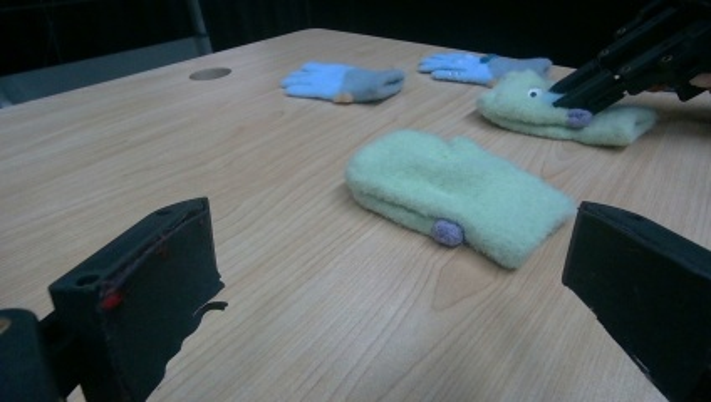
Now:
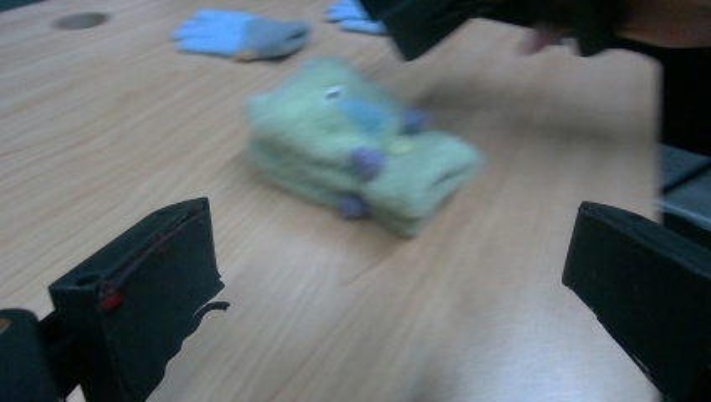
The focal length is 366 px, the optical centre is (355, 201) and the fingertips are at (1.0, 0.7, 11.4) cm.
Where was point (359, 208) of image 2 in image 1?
[455, 236]
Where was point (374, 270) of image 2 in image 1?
[474, 299]
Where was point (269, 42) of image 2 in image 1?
[365, 88]
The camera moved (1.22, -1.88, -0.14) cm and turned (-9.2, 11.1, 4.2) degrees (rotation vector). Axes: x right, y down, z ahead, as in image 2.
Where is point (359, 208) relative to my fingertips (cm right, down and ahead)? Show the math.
Same point in image 1: (455, 236)
Lens distortion: small
With the camera's turn undone = (455, 236) rotated by (9.2, -11.1, -4.2) degrees = (382, 172)
Disparity in y = 172 − 208 = -36 px
Pixels from centre = 172 − 201 = -29 px
Depth = (focal length × move down − pixels from centre × move ahead) / disparity = (366 × (-1.88) − (-29) × (-0.14)) / (-36) = (-688.08 − 4.06) / (-36) = -692.14 / (-36) = 19.2 cm
Right of the camera = (x − centre x) × depth / focal length = (359 − 355) × 19.2 / 366 = 0.2 cm
Down from the camera = (y − centre y) × depth / focal length = (208 − 201) × 19.2 / 366 = 0.4 cm
Offset = (right, down, depth) − fingertips = (0.2, 0.4, 19.2) − (1.0, 0.7, 11.4) = (-0.8, -0.3, 7.8) cm
Is that point where the fingertips would close? no
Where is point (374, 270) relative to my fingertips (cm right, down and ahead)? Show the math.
Same point in image 1: (474, 299)
Lens distortion: small
With the camera's turn undone = (474, 299) rotated by (9.2, -11.1, -4.2) degrees = (401, 229)
Disparity in y = 229 − 270 = -41 px
Pixels from centre = 229 − 201 = 28 px
Depth = (focal length × move down − pixels from centre × move ahead) / disparity = (366 × (-1.88) − 28 × (-0.14)) / (-41) = (-688.08 − (-3.92)) / (-41) = -684.16 / (-41) = 16.7 cm
Right of the camera = (x − centre x) × depth / focal length = (374 − 355) × 16.7 / 366 = 0.9 cm
Down from the camera = (y − centre y) × depth / focal length = (270 − 201) × 16.7 / 366 = 3.1 cm
Offset = (right, down, depth) − fingertips = (0.9, 3.1, 16.7) − (1.0, 0.7, 11.4) = (-0.1, 2.4, 5.3) cm
Is that point where the fingertips would close? no
